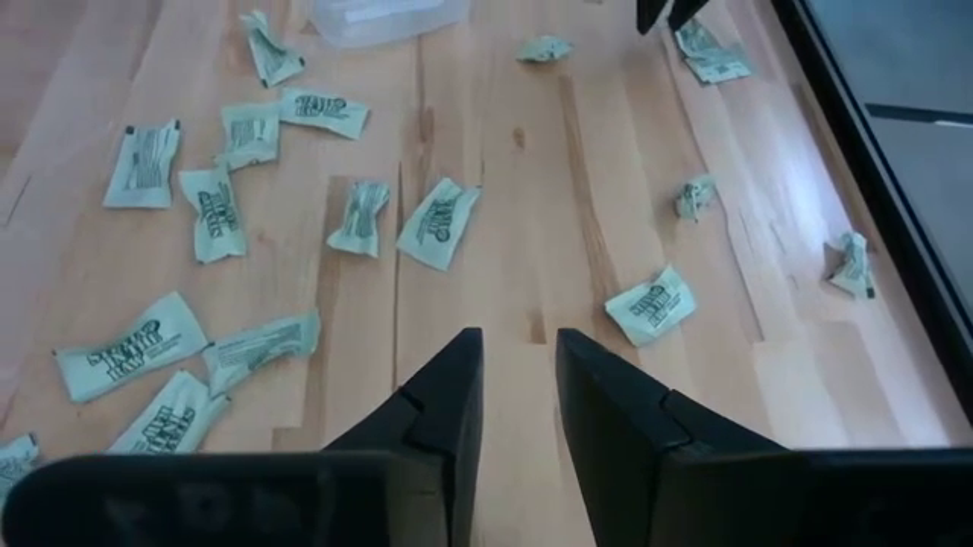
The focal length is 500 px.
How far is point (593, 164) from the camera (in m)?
0.35
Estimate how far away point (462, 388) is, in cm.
7.6
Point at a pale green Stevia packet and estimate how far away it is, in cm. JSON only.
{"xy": [237, 354], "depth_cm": 25.3}
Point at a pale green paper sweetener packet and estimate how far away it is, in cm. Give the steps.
Position in the image: (649, 309)
Endpoints: (639, 285), (666, 331)
Size in pixels = sqrt((666 - 639)**2 + (331 - 285)**2) = 53 px
True size ~ 3.2 cm
Distance = focal length * true size / size in pixels = 500 * 3.2 / 53 = 30.2 cm
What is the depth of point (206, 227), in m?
0.28
